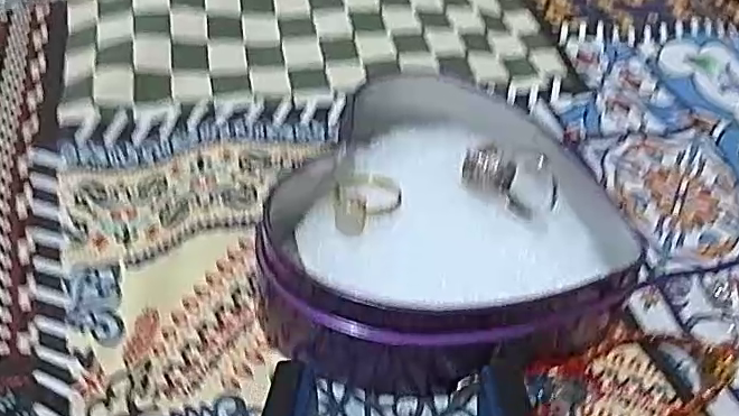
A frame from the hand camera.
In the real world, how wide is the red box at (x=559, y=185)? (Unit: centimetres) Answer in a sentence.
This image doesn't seem to have a red box in it.
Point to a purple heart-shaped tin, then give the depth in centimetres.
(x=386, y=329), 15.6 centimeters
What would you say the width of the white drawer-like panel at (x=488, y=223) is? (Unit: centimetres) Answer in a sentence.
The camera can't see the white drawer-like panel from here.
